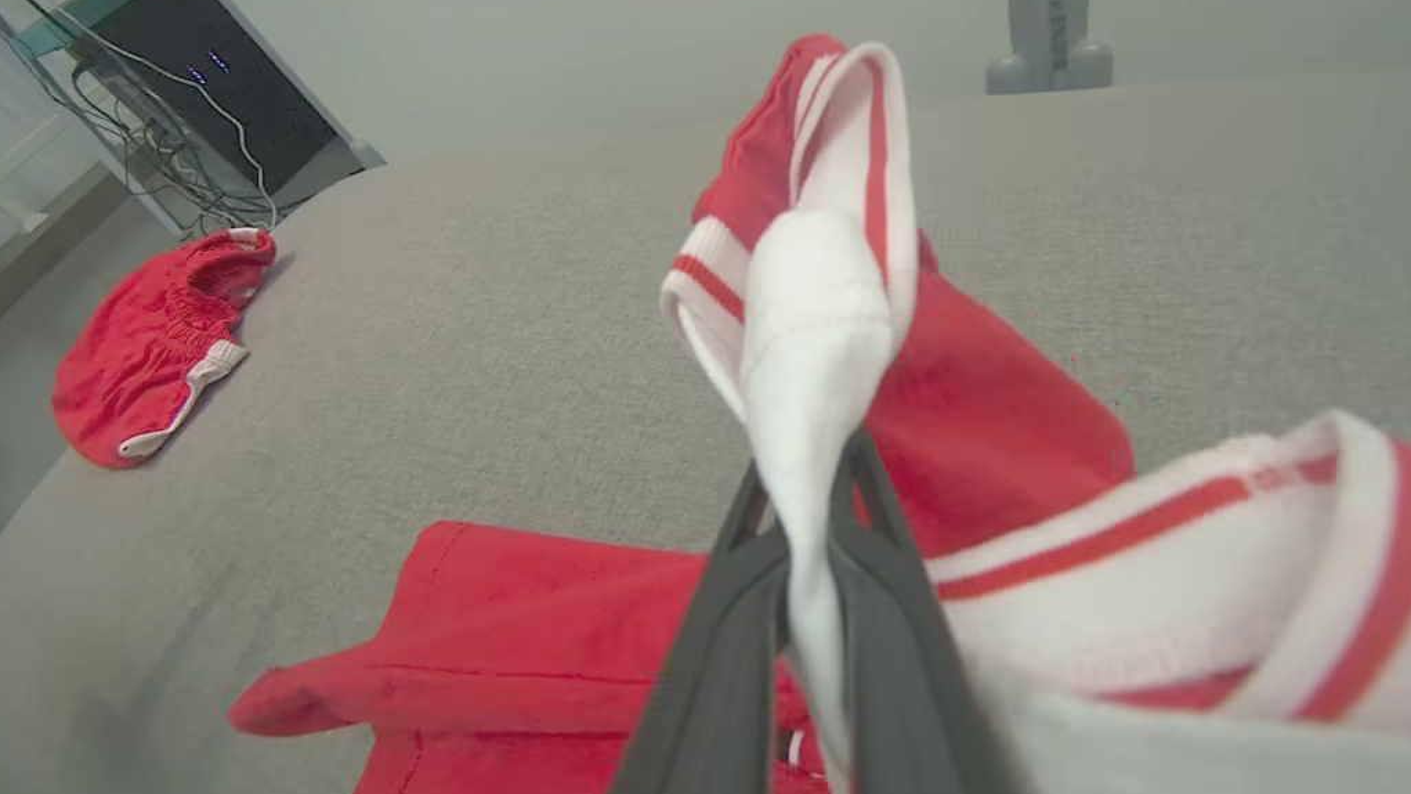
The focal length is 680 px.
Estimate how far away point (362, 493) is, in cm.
31.8
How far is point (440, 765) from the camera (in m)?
0.212
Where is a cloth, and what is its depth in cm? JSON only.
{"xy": [158, 350], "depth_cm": 41.9}
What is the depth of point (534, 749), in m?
0.207
